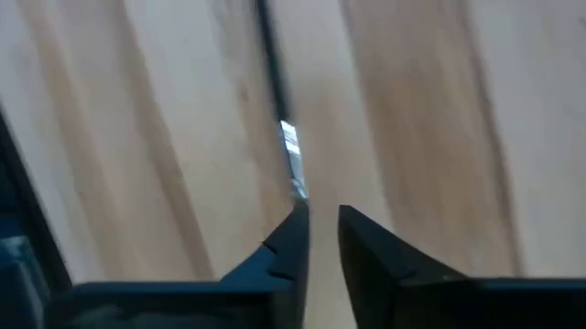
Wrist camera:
I wonder if the surface at <334, 282> is further away from the camera than the surface at <525, 96>.
A) Yes
B) No
Answer: A) Yes
What's the distance from my viewpoint to the surface at <532, 296>?
A) 1.4 cm
B) 3.5 cm
C) 2.2 cm
D) 5.4 cm
Answer: B) 3.5 cm
Given 20 cm, is the ferrule at pixel <299, 190> nearer the camera than that?
A) No
B) Yes
Answer: B) Yes
Please report the distance between the lens and the surface at <31, 61>.
A) 14.6 cm
B) 26.5 cm
C) 8.1 cm
D) 4.4 cm
Answer: A) 14.6 cm
How far off is the ferrule at pixel <299, 190> from the surface at <340, 281>?
A) 9.6 cm
B) 2.0 cm
C) 0.9 cm
D) 4.4 cm
Answer: D) 4.4 cm
